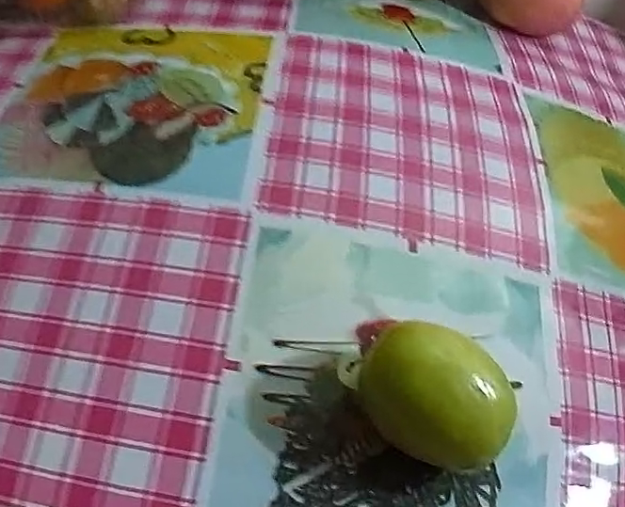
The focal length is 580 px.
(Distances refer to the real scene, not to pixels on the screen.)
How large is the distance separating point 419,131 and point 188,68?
11.0 cm

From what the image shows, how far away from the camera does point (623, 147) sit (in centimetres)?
28.9

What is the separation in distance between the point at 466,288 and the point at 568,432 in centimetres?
6.6

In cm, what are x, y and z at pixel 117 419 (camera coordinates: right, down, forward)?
(-6.1, 5.1, 16.8)

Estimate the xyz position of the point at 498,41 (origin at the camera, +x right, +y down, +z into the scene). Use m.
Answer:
(0.115, -0.131, 0.325)

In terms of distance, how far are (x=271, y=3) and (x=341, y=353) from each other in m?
0.217

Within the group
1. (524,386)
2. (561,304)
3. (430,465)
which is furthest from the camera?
(561,304)

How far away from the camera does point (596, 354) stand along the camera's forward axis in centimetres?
21.1

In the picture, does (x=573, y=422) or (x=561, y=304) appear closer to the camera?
(x=573, y=422)

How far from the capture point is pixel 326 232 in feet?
0.719

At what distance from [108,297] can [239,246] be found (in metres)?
0.051

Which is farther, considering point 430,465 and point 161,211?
point 161,211

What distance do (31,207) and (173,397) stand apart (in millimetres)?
99

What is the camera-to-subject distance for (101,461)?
0.160 meters

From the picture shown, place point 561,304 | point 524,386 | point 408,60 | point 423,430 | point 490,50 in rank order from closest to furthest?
point 423,430
point 524,386
point 561,304
point 408,60
point 490,50

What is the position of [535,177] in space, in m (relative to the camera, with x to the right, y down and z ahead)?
(0.104, -0.039, 0.257)

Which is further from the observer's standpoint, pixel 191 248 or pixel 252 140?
pixel 252 140

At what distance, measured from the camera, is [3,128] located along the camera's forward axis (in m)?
0.229

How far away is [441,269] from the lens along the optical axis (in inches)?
8.63

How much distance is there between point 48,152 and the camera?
223mm

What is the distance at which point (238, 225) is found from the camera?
215mm

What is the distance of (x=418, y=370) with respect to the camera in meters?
0.157

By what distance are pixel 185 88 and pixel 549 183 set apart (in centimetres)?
17.1
